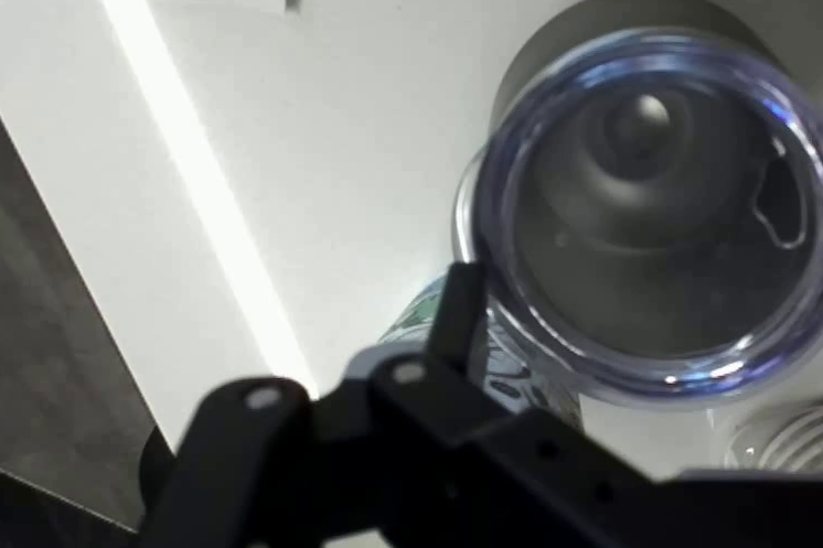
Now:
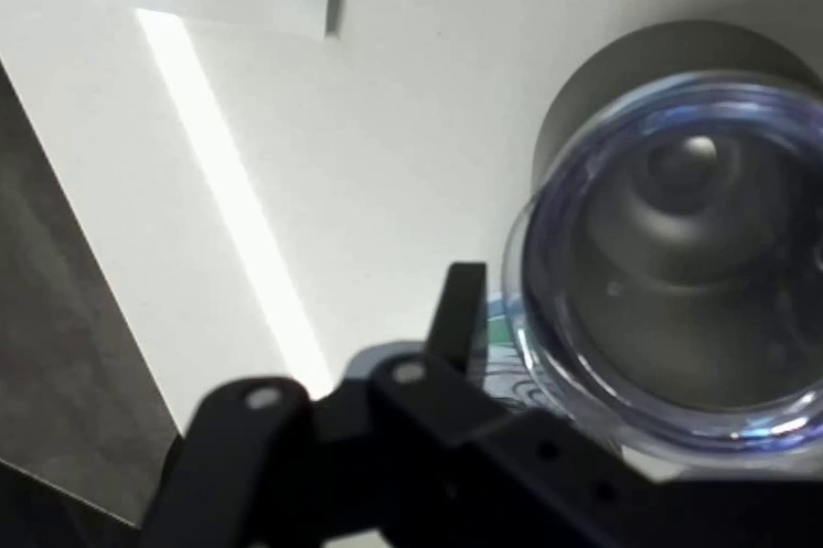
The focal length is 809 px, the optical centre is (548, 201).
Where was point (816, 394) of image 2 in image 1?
[754, 337]
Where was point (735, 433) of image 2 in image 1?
[675, 377]
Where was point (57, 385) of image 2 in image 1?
[31, 381]
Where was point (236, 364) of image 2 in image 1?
[210, 344]
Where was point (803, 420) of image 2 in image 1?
[741, 363]
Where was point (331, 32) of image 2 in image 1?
[291, 6]
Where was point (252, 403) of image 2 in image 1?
on the gripper
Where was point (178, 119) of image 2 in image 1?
[140, 96]
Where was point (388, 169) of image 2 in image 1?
[351, 142]
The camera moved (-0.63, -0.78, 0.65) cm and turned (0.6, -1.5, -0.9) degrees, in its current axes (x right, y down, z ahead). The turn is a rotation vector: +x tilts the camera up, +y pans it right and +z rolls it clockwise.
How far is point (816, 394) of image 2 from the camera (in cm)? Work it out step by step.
In image 1: (754, 337)
Lens distortion: small
Corrected for the turn = (754, 337) rotated by (-0.6, 1.5, 0.9) degrees = (775, 350)
Disparity in y = 350 - 394 = -44 px
Pixels from centre = 350 - 201 = 149 px
Depth = (focal length × move down - pixels from centre × move ahead) / disparity = (809 × (-0.78) - 149 × 0.65) / (-44) = (-631.02 - 96.85) / (-44) = -727.87 / (-44) = 16.5 cm
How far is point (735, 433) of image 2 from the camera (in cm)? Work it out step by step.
In image 1: (675, 377)
Lens distortion: small
Corrected for the turn = (675, 377) rotated by (-0.6, 1.5, 0.9) degrees = (694, 389)
Disparity in y = 389 - 433 = -44 px
Pixels from centre = 389 - 201 = 188 px
Depth = (focal length × move down - pixels from centre × move ahead) / disparity = (809 × (-0.78) - 188 × 0.65) / (-44) = (-631.02 - 122.2) / (-44) = -753.22 / (-44) = 17.1 cm
